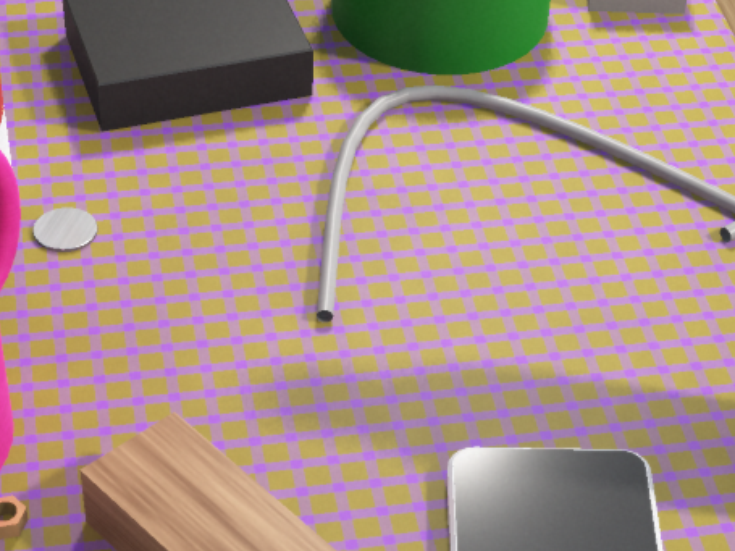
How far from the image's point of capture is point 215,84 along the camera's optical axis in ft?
2.65

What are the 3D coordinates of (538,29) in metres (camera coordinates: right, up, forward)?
(0.077, 0.111, 0.856)

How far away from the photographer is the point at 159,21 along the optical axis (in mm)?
821

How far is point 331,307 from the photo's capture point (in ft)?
2.37

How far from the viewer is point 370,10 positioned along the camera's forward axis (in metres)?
0.83

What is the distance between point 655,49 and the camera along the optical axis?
86.2 centimetres

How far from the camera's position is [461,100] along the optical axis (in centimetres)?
82.4

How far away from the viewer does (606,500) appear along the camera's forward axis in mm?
649

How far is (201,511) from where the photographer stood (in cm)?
61.7

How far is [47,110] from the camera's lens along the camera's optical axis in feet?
2.67
